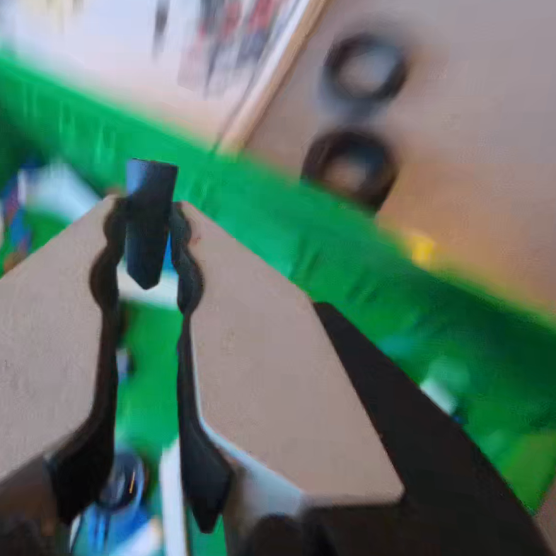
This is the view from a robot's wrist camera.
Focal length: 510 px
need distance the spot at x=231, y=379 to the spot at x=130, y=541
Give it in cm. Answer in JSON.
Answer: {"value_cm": 18.6}
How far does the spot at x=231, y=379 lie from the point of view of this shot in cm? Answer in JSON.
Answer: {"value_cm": 8.1}
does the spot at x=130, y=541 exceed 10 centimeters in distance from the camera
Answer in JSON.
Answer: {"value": true}
